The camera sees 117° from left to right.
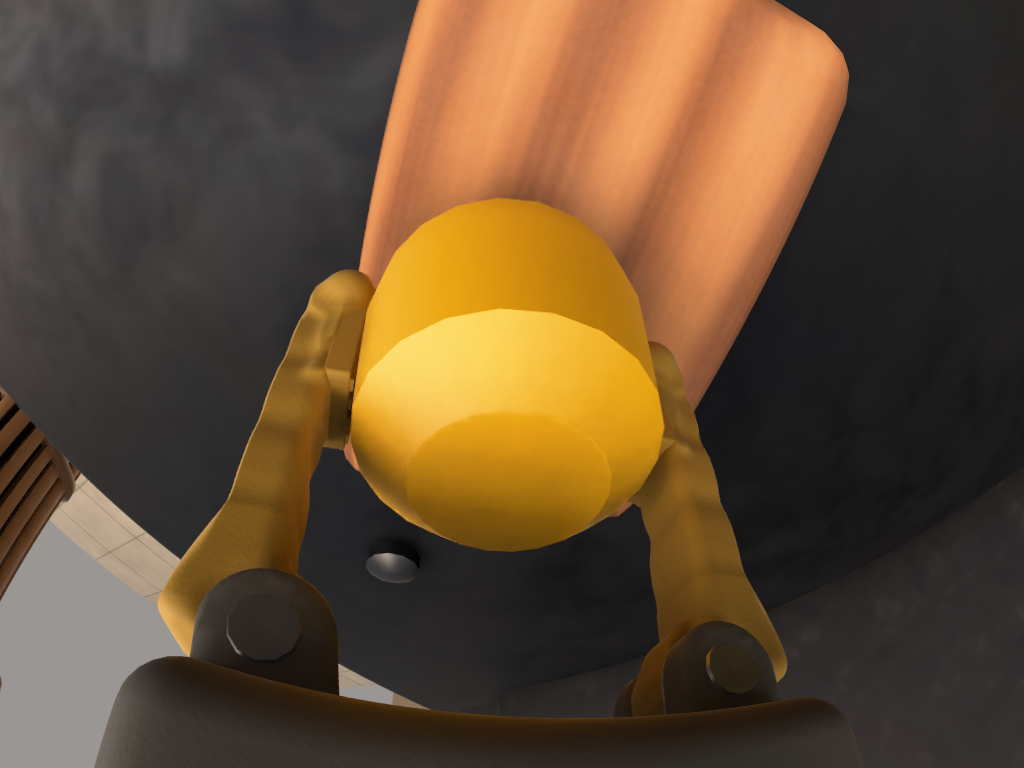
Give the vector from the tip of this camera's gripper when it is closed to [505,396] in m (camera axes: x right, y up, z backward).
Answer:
(0.003, -0.010, 0.060)

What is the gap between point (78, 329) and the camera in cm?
21.1

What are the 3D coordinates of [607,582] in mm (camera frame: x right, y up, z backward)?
(72, -149, -351)

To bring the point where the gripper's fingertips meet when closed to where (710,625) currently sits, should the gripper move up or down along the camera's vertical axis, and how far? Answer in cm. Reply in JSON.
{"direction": "down", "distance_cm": 4.5}

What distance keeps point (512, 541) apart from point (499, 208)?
7.1 centimetres

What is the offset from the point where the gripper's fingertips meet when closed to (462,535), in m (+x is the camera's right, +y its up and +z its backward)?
(-0.005, -0.037, 0.043)

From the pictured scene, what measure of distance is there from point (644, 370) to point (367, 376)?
0.155 ft

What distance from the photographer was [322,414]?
91 mm

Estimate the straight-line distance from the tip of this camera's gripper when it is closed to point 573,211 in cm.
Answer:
5.1

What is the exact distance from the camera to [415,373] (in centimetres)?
7.8

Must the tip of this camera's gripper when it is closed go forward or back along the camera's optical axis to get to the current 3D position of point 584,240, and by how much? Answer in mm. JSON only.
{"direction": "back", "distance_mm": 32}

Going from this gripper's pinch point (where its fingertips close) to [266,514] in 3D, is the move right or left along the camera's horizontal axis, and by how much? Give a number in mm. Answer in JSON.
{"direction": "left", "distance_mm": 31}

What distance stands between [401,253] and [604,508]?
70 mm

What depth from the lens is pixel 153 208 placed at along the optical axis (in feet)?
0.590

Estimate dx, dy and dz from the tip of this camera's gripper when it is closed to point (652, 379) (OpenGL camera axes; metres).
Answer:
(0.029, -0.007, 0.049)

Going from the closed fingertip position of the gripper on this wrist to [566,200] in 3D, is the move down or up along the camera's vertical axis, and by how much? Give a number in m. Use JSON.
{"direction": "up", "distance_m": 0.047}

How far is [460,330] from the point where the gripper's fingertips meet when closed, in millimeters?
59

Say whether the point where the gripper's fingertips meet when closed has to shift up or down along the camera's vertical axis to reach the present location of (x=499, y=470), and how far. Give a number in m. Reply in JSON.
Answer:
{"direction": "down", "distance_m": 0.023}

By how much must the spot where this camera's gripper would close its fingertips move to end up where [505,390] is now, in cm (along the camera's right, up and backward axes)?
(0.3, -0.9, 6.0)

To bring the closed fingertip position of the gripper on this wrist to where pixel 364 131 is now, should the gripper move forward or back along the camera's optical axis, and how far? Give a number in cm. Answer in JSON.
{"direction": "forward", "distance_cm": 3.6}
